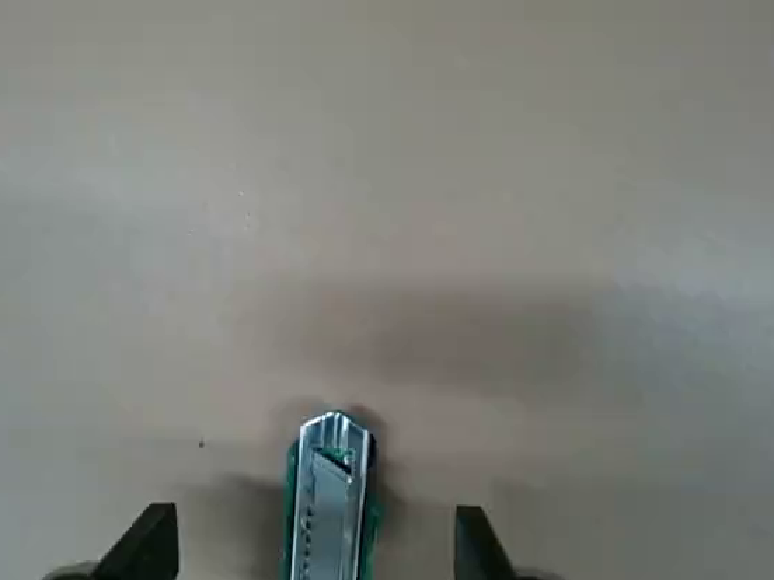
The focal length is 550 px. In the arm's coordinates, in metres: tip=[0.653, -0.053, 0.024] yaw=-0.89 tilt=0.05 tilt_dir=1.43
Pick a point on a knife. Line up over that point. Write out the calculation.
Knife: at (334, 540)
Spot straight below the gripper: (321, 508)
Gap right in the picture ≈ 0.003 m
Gap up in the picture ≈ -0.010 m
Picture right, in the arm's axes = (cos(yaw), sin(yaw)) = (cos(-0.89), sin(-0.89)) = (0.629, -0.777)
Picture up, in the arm's axes = (-sin(yaw), cos(yaw)) = (0.777, 0.629)
Move = gap right × picture right + gap up × picture up = 0.003 × (0.629, -0.777) + (-0.010) × (0.777, 0.629) = (-0.006, -0.009) m
New position = tip + move = (0.653, -0.053) + (-0.006, -0.009) = (0.647, -0.062) m
Distance to move = √((-0.006)² + (-0.009)²) = 0.011 m
Lined up before moving (within 0.02 m)? 0.011 < 0.02, so yes
